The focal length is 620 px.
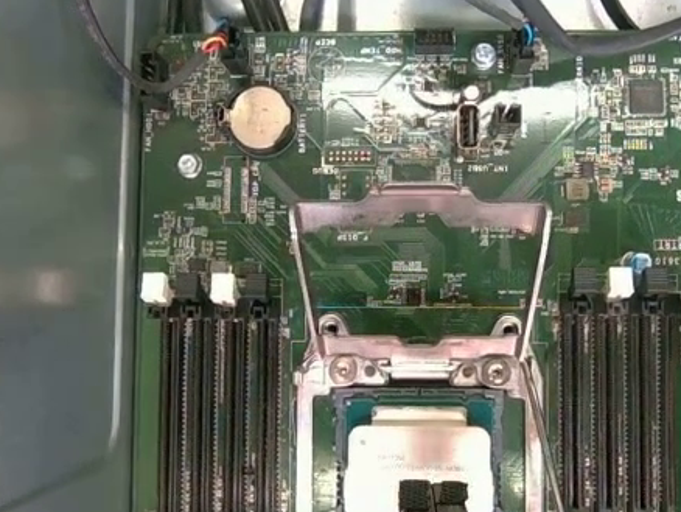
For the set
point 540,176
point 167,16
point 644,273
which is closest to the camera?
point 644,273

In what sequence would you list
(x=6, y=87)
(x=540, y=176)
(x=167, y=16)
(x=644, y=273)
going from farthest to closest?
1. (x=167, y=16)
2. (x=540, y=176)
3. (x=644, y=273)
4. (x=6, y=87)

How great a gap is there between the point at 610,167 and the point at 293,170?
0.330 ft

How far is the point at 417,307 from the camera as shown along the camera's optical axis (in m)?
0.192

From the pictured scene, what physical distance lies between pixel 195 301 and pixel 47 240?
0.043 metres

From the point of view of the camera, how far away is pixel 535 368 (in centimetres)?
18.4

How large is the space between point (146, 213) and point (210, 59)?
5.4 cm

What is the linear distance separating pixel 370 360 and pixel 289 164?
67 mm

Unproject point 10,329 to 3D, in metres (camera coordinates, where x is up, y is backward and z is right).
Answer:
(-0.017, -0.147, -0.075)

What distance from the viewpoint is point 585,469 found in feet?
0.589

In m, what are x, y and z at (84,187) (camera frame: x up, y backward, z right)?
(0.019, -0.180, -0.071)

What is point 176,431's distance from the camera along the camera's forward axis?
194 mm

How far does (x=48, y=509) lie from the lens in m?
0.161

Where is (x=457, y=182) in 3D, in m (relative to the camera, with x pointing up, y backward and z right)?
(0.023, -0.193, 0.037)

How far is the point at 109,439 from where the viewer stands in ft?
0.626

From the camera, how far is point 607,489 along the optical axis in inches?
7.02

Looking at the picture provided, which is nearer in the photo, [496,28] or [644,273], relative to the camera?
[644,273]

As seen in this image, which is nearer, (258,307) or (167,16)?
(258,307)

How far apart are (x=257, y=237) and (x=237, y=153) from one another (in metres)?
0.028

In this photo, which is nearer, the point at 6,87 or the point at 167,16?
the point at 6,87

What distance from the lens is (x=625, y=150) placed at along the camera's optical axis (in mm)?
188

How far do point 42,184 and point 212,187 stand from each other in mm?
54

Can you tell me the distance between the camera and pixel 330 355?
190 mm
